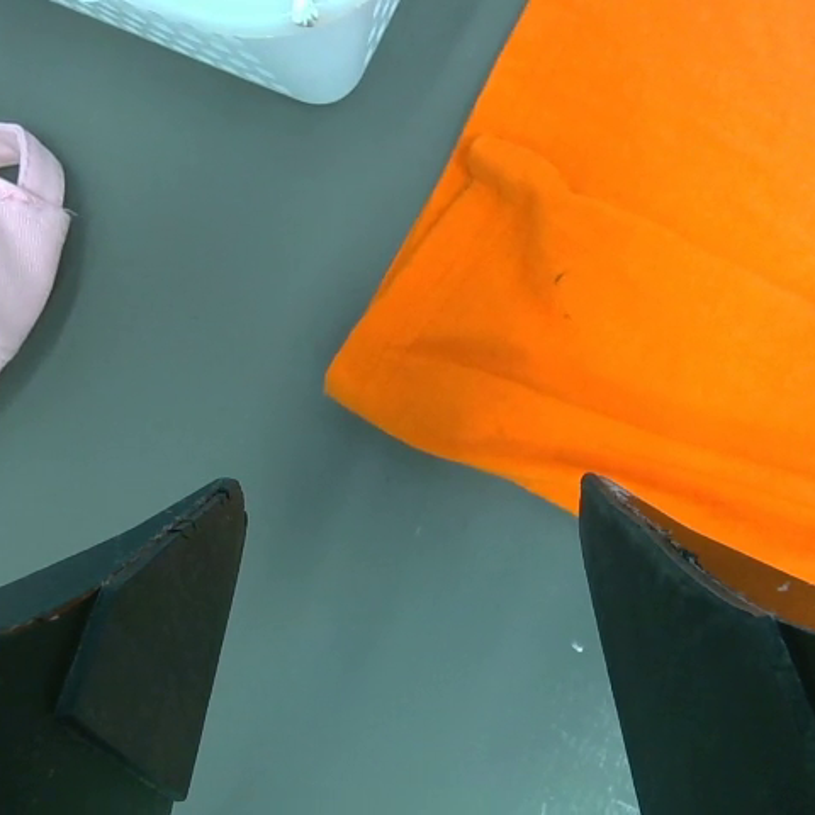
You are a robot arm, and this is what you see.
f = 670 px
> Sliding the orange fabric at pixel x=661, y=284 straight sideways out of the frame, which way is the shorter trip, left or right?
Right
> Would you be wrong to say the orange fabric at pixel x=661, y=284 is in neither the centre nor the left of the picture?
No
